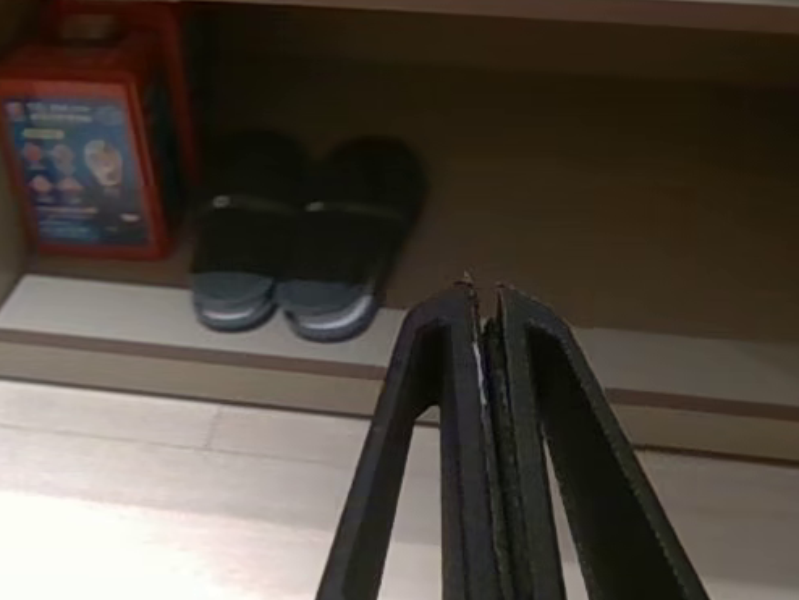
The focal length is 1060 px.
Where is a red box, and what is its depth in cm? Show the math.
Position in the image: (81, 101)
Edges: (71, 43), (102, 254)
Apparent size = sqrt((102 - 71)^2 + (254 - 43)^2) = 213 px
Physical size ≈ 19.7 cm
Distance from the camera = focal length * physical size / apparent size = 1060 * 19.7 / 213 = 98.0 cm
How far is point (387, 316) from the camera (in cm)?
95.6
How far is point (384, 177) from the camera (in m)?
1.065
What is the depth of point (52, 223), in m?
1.003
